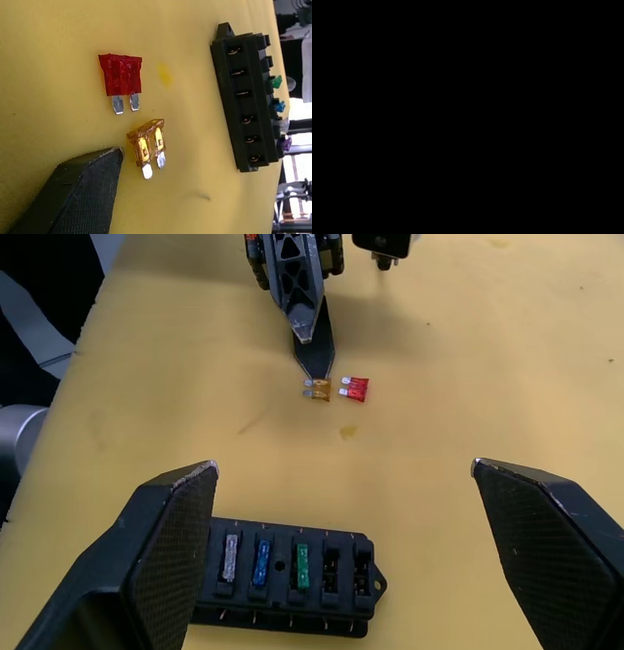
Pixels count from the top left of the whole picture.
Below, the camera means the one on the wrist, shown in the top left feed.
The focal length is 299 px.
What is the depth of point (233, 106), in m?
0.21
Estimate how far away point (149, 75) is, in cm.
12.3
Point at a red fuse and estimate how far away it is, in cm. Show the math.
Position in the image: (121, 77)
Edges: (120, 55), (120, 113)
Apparent size = 113 − 55 = 58 px
Actual size ≈ 2.0 cm
Distance = focal length × actual size ÷ apparent size = 299 × 2.0 ÷ 58 = 10.3 cm
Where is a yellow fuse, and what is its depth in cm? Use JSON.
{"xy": [147, 145], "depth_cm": 11.0}
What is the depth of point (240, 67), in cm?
20.0
